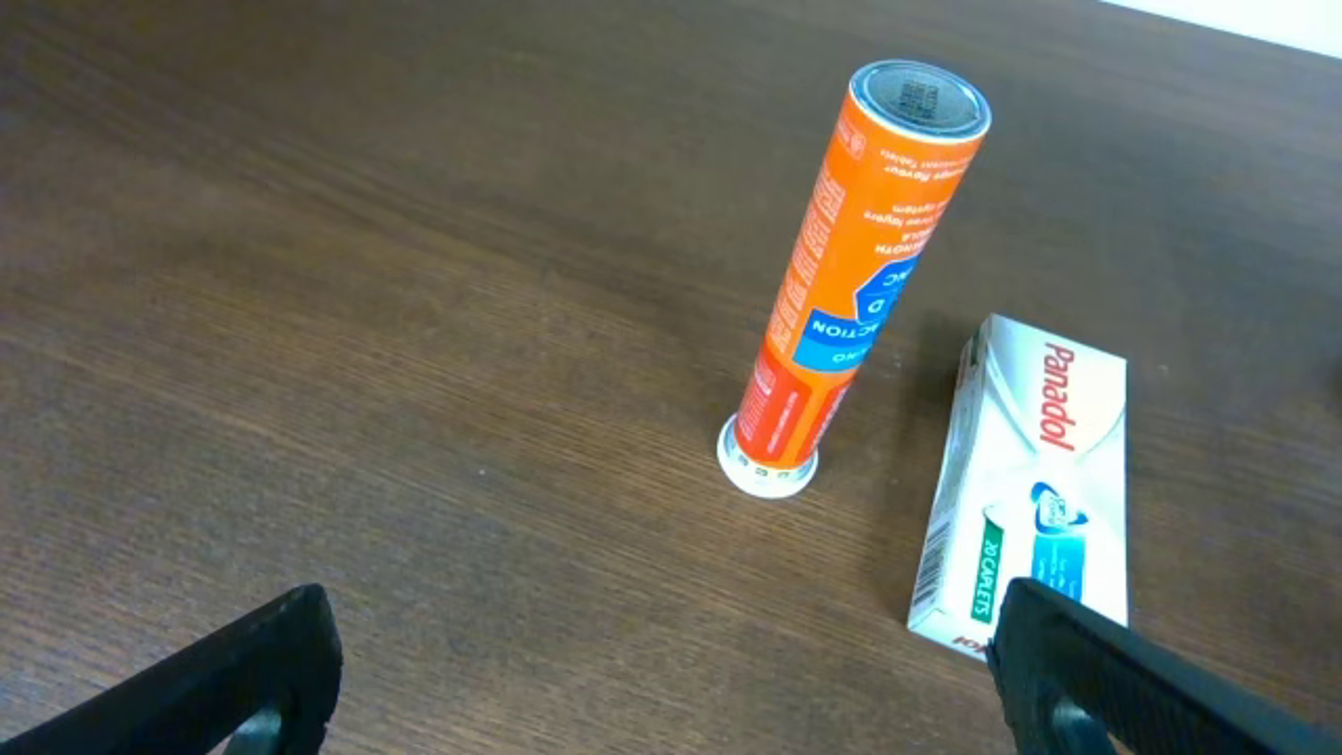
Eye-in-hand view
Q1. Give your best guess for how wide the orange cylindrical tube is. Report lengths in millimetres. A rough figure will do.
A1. 27 mm

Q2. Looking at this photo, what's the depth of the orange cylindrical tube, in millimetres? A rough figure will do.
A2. 128 mm

